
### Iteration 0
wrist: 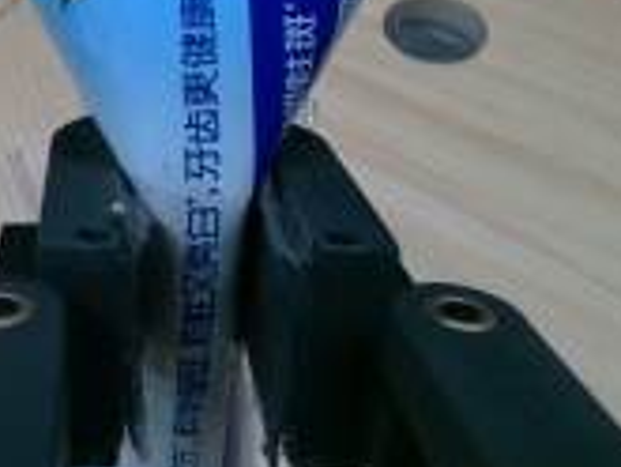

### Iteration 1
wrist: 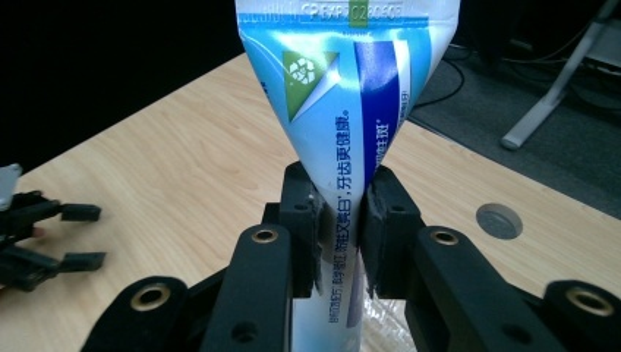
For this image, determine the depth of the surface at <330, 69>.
7.4 centimetres.
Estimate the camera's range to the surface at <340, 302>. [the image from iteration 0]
7.9 centimetres.
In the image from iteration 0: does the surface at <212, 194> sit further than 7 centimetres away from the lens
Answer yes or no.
Yes.
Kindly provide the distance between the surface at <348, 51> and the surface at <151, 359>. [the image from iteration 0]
33.4 centimetres.
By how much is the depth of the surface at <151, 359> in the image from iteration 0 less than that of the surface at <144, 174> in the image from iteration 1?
36.2 centimetres.
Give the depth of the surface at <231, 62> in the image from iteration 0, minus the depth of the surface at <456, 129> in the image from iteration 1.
-129.0 centimetres.
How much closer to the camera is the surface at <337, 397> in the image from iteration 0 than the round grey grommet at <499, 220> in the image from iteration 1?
28.8 centimetres.
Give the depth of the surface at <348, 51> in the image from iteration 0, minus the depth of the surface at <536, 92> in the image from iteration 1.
-108.0 centimetres.
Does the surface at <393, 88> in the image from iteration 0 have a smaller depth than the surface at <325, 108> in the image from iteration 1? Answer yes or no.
No.
